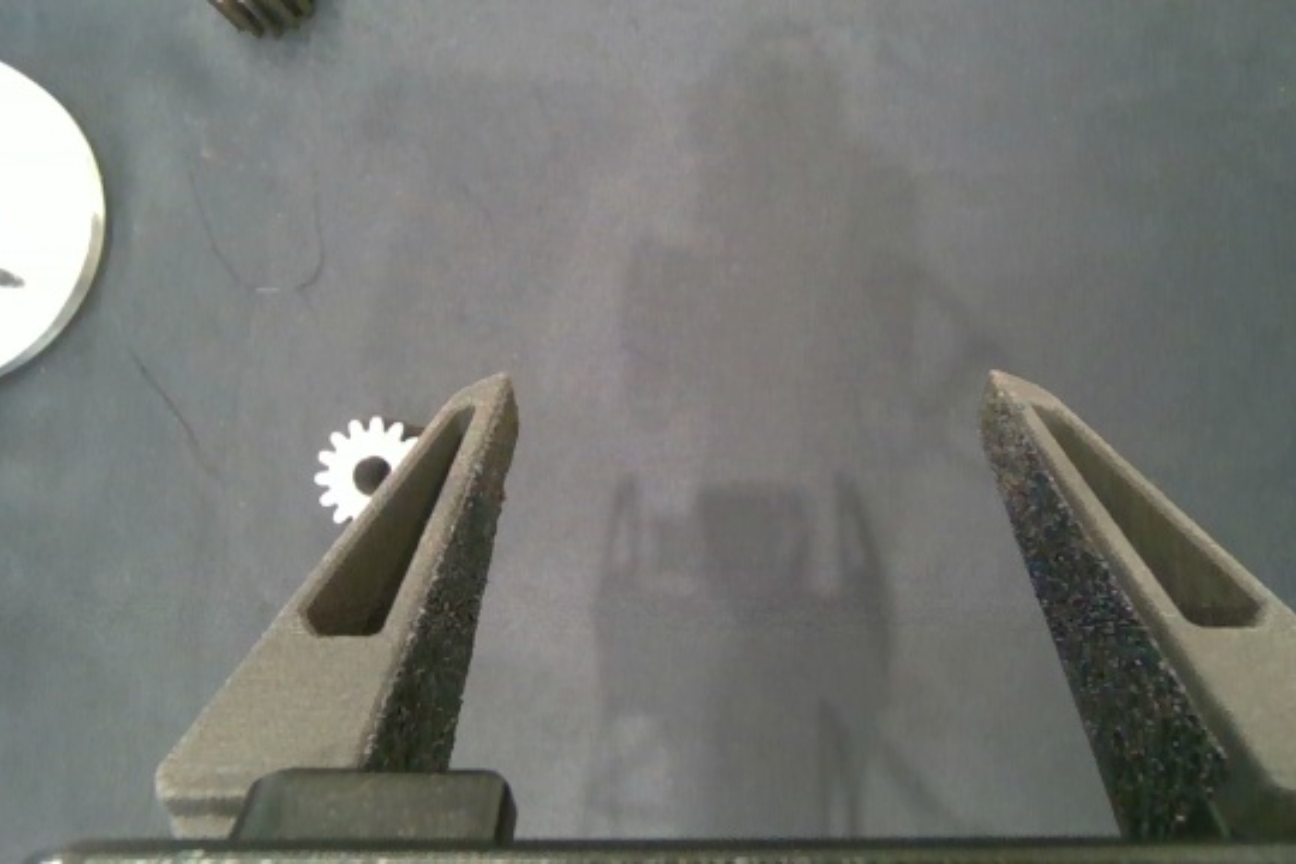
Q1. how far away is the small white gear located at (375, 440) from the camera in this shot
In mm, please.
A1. 278 millimetres

